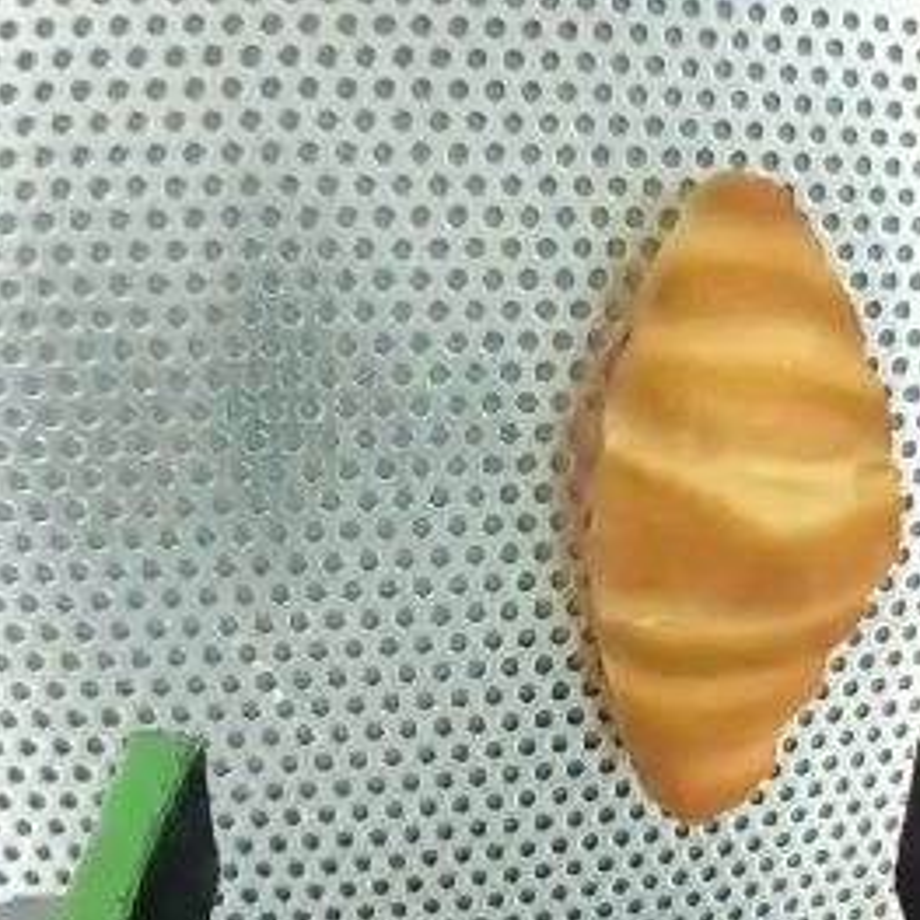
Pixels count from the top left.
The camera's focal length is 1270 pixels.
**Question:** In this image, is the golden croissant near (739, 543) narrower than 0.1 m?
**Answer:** yep

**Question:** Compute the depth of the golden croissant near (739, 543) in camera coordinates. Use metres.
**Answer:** 0.247 m

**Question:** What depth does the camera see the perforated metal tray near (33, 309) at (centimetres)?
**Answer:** 25.6 cm

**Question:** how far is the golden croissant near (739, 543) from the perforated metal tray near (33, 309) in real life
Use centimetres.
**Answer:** 15.6 cm

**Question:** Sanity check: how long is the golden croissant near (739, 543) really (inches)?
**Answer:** 5.5 in

